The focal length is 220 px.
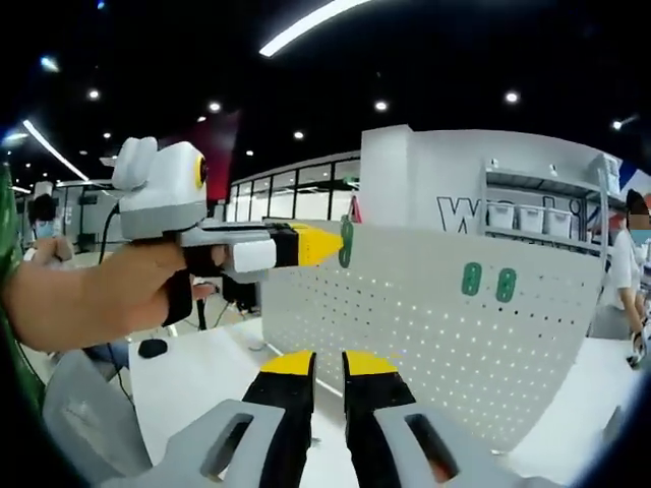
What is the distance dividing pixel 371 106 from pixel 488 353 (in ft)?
11.603

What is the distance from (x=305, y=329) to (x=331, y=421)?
0.216 meters

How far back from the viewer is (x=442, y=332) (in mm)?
266

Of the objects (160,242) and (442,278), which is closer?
(160,242)

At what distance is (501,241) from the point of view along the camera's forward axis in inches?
8.27

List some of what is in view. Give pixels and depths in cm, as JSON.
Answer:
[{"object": "tabletop", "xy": [203, 376], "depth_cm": 38.7}]

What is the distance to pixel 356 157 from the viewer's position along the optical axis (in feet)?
12.130

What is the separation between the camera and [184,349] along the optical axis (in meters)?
0.471

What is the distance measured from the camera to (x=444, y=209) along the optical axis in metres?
2.377

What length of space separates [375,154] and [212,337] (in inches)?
111.28

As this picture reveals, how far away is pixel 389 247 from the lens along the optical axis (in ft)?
1.061

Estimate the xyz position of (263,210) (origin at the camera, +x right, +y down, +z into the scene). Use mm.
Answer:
(-1734, -1088, 5489)

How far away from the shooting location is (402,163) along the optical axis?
8.021ft

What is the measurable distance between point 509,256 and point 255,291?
269.5cm

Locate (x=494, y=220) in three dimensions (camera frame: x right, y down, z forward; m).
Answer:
(1.556, -0.297, 1.564)

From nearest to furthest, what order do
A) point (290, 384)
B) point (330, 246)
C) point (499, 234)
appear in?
point (290, 384)
point (330, 246)
point (499, 234)

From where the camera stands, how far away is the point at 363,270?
35.7 cm

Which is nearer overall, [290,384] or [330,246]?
[290,384]
